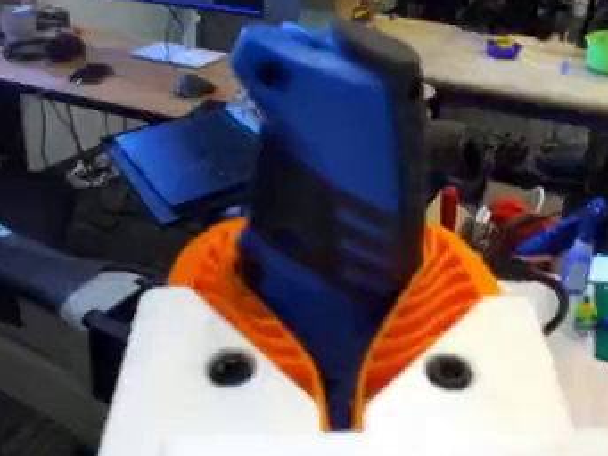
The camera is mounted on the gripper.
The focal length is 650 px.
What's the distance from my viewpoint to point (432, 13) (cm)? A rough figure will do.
The camera is 387 centimetres from point (432, 13).
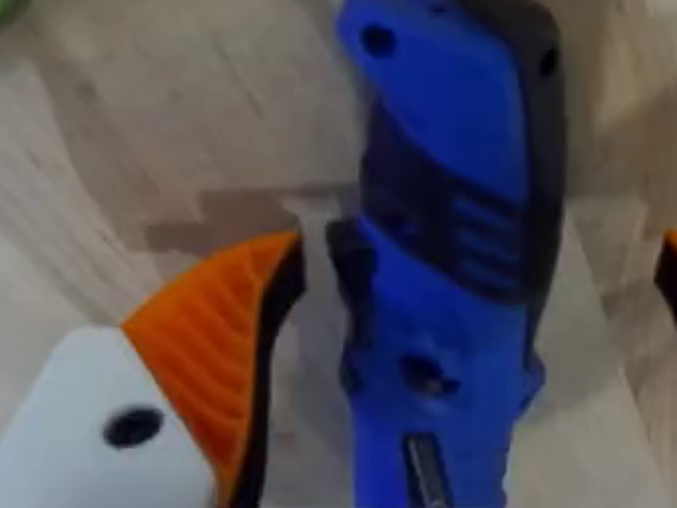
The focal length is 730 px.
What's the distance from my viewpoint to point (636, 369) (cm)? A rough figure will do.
The camera is 24 centimetres from point (636, 369).
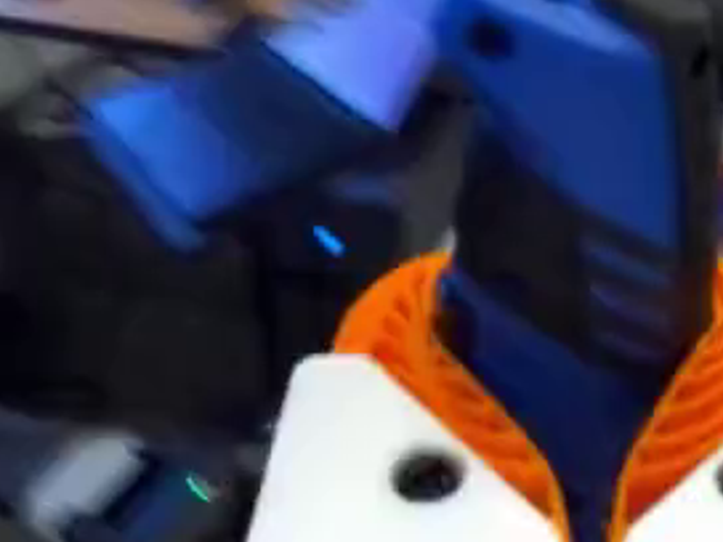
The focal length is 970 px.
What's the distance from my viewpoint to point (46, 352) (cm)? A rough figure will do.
The camera is 215 centimetres from point (46, 352).
